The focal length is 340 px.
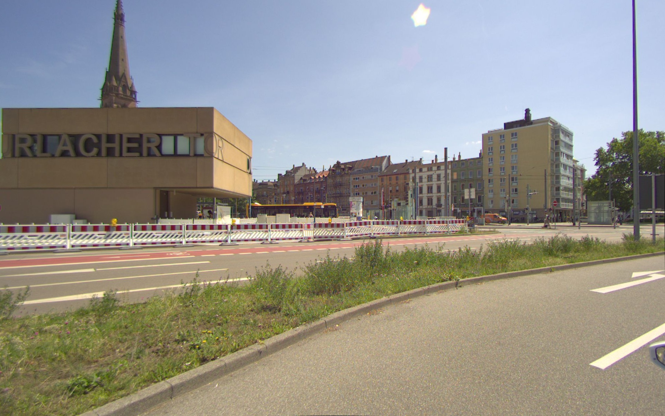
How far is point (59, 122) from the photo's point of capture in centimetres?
2059

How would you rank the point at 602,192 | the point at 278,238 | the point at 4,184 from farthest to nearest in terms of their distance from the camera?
the point at 602,192 → the point at 4,184 → the point at 278,238

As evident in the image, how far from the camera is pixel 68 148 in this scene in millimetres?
20519

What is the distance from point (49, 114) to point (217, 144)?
9930 millimetres

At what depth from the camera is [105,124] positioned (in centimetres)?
2050

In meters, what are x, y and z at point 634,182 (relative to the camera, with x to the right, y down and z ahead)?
(14.83, -1.35, 16.92)

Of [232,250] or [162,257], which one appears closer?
[162,257]

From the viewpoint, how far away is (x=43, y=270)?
8468 millimetres

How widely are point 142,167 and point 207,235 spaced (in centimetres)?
547

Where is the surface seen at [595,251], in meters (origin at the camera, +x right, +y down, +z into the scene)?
(9.20, 1.40, 12.06)

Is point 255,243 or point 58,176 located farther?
point 58,176

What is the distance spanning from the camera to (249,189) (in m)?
29.2

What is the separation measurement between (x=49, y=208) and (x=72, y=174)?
93.0 inches

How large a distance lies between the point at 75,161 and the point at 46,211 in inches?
133

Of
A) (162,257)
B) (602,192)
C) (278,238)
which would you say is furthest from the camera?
(602,192)

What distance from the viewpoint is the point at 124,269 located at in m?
8.79

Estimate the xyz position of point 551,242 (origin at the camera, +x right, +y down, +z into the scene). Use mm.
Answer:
(8247, 1153, 12977)

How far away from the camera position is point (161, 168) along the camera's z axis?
67.2ft

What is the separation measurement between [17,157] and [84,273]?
1833cm

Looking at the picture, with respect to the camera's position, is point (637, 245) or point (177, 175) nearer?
point (637, 245)

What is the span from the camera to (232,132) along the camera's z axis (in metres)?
24.6

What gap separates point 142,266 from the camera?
9.42m

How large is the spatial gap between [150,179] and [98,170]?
3.23 m
